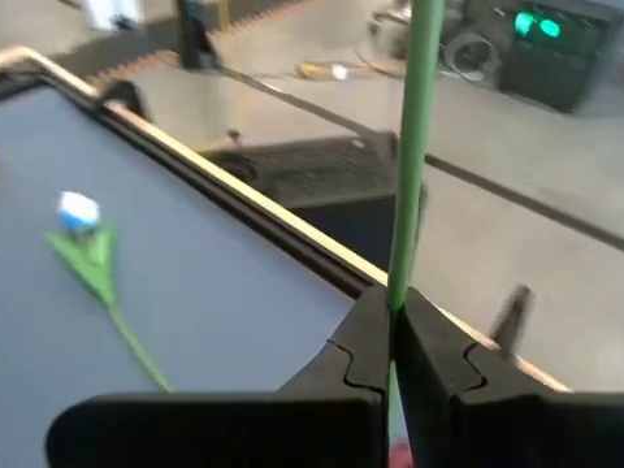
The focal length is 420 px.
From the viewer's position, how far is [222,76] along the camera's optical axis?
8.343 feet

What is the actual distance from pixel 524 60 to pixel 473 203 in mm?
1113

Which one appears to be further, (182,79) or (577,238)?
(182,79)

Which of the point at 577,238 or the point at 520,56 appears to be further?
the point at 520,56

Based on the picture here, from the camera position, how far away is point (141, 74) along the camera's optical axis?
8.443ft

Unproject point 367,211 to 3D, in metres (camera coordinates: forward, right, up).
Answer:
(0.898, 0.121, 0.049)

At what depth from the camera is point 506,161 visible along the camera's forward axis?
1.880m

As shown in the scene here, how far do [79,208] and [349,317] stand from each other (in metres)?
0.437

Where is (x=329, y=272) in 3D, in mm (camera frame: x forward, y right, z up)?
(392, 17, -36)

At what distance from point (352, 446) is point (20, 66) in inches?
33.33

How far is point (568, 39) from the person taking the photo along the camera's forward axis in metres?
2.022

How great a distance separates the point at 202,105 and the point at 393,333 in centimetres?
240.2

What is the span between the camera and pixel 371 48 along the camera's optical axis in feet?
9.065

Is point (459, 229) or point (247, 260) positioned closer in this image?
point (247, 260)

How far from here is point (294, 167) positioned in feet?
3.174

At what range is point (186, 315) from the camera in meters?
0.380

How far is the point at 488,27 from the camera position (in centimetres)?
236.2
